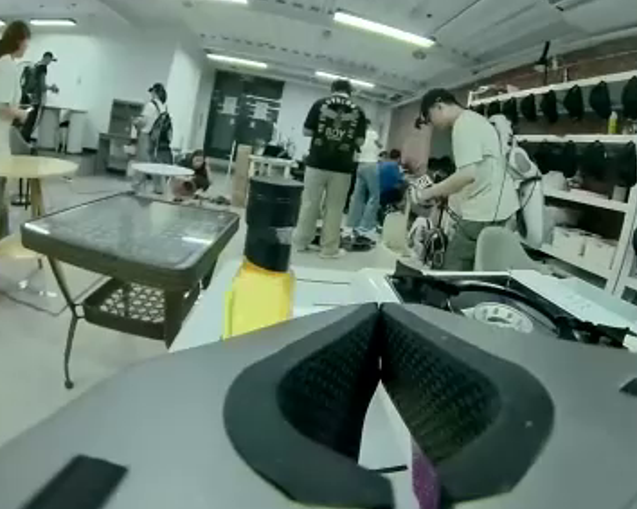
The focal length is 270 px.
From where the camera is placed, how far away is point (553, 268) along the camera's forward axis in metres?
1.66

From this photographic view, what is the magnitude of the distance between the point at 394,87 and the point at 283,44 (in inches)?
89.56

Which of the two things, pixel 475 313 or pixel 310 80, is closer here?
pixel 475 313

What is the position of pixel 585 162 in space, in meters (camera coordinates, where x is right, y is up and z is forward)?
(1.770, 0.494, 1.212)

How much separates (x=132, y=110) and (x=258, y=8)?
9.042ft

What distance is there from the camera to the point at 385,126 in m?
4.94

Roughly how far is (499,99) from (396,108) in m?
3.05

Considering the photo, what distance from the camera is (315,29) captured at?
10.668 feet

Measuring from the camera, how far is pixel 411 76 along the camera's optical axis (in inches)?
157.69

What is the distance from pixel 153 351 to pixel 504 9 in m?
4.15

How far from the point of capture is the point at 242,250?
256.7cm

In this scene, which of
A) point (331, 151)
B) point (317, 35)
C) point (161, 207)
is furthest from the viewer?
point (317, 35)

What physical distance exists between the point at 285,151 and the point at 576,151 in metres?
3.81

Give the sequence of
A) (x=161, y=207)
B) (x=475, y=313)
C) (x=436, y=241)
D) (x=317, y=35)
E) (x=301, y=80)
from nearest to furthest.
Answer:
(x=475, y=313), (x=161, y=207), (x=436, y=241), (x=317, y=35), (x=301, y=80)

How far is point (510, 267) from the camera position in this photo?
119.4 cm

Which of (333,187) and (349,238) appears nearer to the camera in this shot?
(333,187)

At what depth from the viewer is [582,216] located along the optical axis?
169.9 cm

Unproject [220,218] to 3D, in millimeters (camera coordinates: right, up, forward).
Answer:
(-431, 143, 1197)

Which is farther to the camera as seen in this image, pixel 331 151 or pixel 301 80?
pixel 301 80

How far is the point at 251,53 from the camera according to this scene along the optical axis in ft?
13.59

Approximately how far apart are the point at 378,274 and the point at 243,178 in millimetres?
3754

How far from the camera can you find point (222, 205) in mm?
3550

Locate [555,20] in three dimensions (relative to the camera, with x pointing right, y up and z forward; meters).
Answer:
(2.540, 2.400, 1.496)
